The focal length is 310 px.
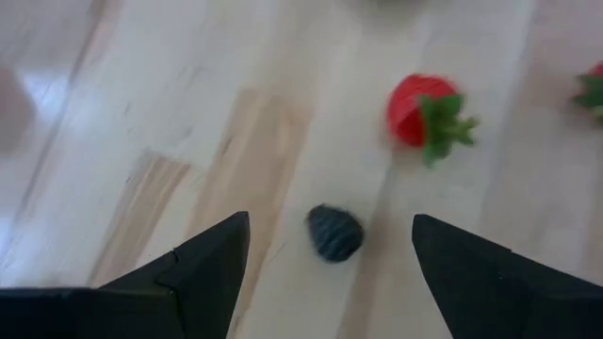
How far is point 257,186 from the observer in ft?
0.516

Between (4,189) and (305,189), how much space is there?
172 mm

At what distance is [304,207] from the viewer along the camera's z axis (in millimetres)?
153

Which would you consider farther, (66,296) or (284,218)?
(284,218)

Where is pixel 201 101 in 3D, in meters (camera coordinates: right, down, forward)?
(-0.057, -0.039, 0.167)

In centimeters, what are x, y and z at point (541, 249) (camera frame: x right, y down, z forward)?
(10.9, 3.5, 13.9)

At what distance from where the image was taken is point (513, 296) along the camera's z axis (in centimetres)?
6.2

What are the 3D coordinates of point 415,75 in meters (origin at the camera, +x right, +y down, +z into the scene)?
(0.051, -0.045, 0.141)

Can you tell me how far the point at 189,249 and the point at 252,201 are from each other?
0.266ft

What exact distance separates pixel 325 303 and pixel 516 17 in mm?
174

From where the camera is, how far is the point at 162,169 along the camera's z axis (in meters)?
0.164

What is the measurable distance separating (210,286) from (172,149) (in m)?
0.111

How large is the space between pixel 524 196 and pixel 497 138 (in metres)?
0.030

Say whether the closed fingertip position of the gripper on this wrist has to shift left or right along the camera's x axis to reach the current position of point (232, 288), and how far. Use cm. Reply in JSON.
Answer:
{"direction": "left", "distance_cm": 3.1}

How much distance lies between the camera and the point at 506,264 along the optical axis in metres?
0.068

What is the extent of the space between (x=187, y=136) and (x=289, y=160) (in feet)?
0.191

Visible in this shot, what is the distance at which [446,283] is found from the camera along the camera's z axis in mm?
86

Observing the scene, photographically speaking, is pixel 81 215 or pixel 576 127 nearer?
pixel 576 127

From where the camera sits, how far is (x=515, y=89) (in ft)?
0.494

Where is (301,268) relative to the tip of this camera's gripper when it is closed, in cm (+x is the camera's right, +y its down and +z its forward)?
(-1.2, 2.8, 4.0)

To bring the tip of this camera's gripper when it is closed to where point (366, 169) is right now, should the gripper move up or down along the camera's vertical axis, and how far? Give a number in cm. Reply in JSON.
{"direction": "up", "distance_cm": 2.1}

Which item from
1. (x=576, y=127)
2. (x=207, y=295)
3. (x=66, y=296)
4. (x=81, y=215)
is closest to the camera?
(x=66, y=296)

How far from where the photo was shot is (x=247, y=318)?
0.488ft

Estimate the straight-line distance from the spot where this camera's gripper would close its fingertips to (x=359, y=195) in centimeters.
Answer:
4.6

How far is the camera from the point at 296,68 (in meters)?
0.164

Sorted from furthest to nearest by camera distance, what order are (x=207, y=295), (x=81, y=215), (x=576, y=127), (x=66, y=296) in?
(x=81, y=215) → (x=576, y=127) → (x=207, y=295) → (x=66, y=296)

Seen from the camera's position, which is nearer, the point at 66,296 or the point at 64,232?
the point at 66,296
